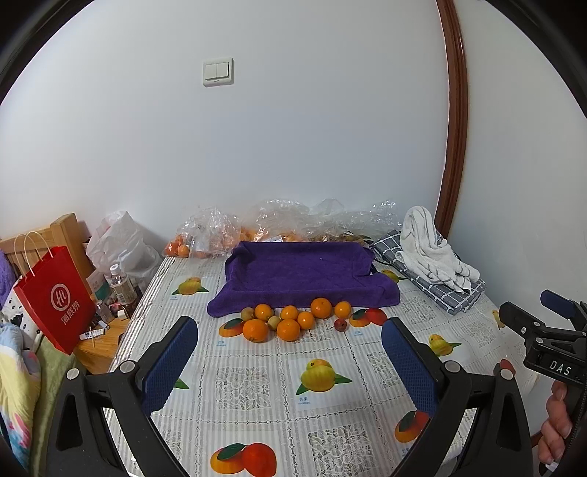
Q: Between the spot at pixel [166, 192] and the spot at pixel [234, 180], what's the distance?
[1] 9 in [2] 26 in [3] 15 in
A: [1] 9 in
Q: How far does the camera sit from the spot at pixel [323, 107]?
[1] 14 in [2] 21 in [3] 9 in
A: [2] 21 in
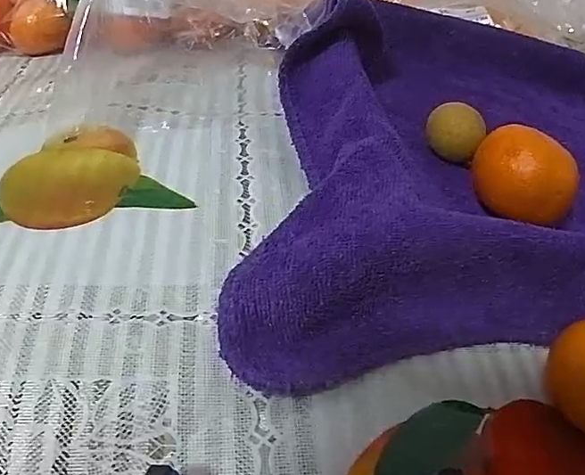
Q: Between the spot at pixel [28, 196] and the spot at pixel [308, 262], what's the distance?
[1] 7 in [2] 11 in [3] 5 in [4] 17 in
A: [3] 5 in
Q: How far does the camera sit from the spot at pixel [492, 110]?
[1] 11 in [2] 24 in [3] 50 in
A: [1] 11 in
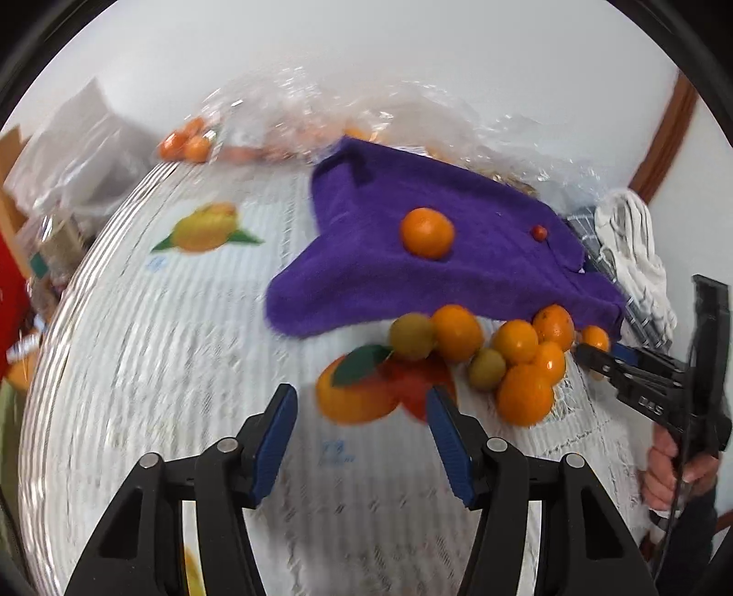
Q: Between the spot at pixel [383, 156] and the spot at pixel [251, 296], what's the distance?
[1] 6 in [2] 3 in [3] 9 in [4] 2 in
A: [3] 9 in
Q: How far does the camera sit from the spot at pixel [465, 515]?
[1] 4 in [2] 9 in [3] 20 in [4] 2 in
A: [1] 4 in
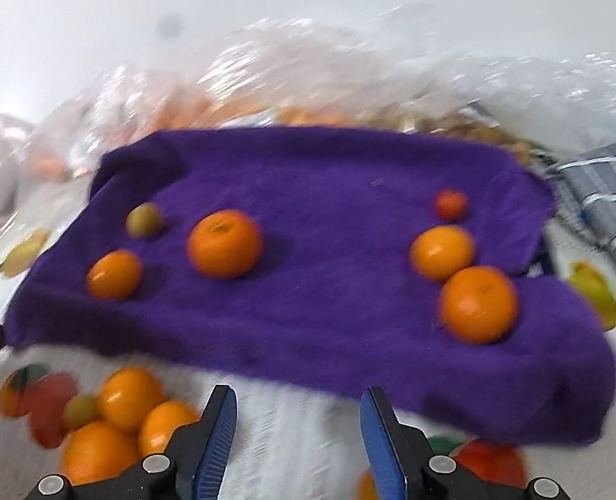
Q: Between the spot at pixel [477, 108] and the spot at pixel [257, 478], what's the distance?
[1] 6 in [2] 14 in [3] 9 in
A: [2] 14 in
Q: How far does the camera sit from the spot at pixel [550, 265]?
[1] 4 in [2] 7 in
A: [2] 7 in
